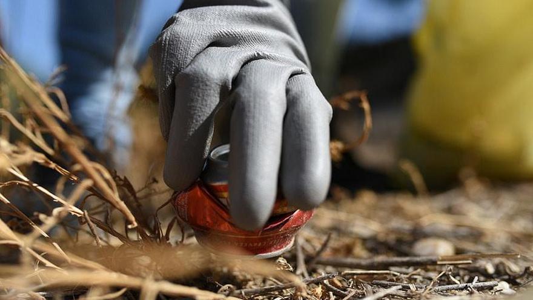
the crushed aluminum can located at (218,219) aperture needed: 0.05 m
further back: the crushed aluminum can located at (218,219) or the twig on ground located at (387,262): the twig on ground
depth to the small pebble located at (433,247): 0.53 m
